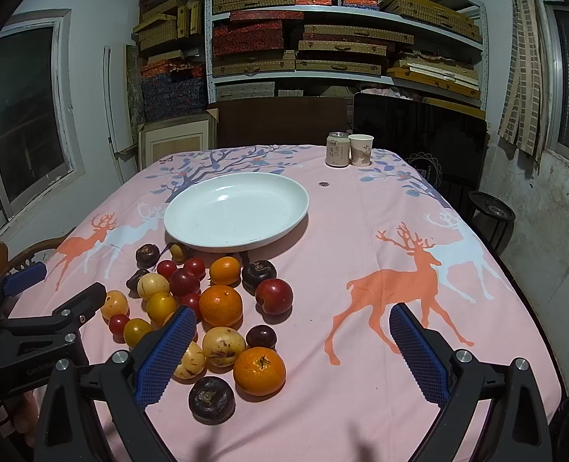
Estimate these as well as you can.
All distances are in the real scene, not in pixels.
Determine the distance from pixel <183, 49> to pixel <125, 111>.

697 millimeters

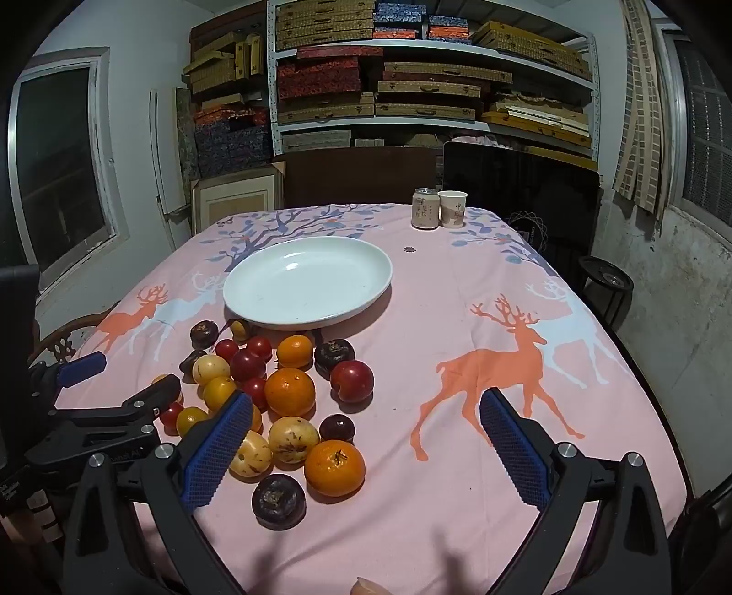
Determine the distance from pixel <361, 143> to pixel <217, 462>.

1604 millimeters

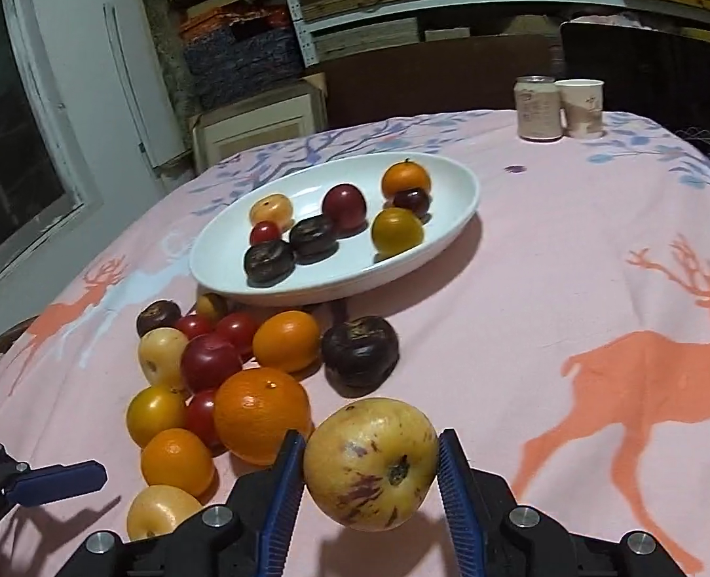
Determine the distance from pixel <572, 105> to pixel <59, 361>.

692 millimeters

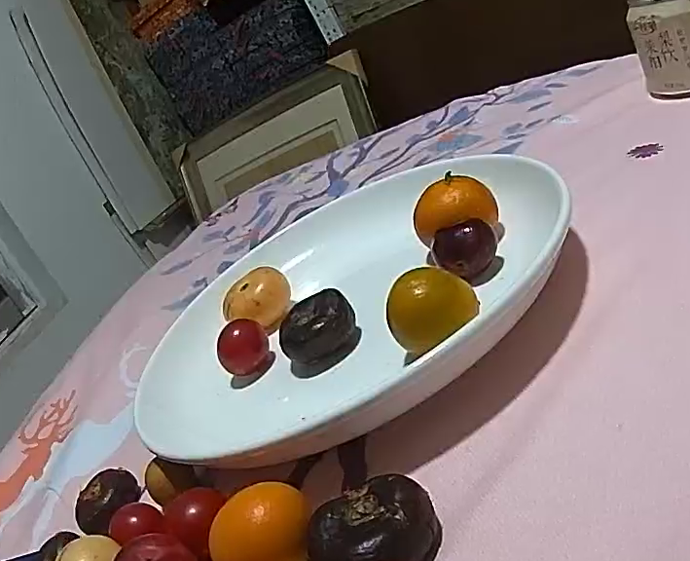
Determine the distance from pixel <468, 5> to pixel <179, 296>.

1075 millimeters

